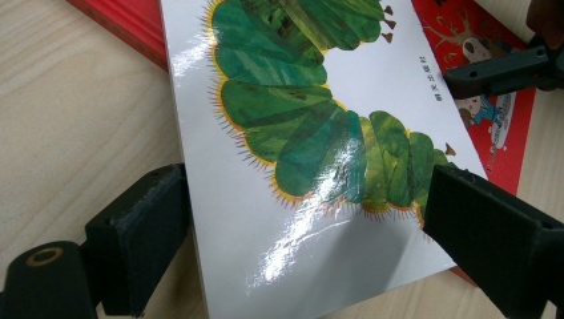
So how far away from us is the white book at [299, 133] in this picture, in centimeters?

Roughly 9.9 cm from the viewpoint.

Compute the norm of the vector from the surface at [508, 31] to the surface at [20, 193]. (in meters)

Around 0.285 m.

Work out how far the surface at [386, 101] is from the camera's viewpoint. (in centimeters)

It's roughly 11.7 cm from the lens.

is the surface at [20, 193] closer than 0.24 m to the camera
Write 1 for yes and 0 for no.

1

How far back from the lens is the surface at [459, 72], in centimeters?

Somewhere near 13.8 cm.

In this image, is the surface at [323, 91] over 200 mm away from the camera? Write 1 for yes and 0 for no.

0

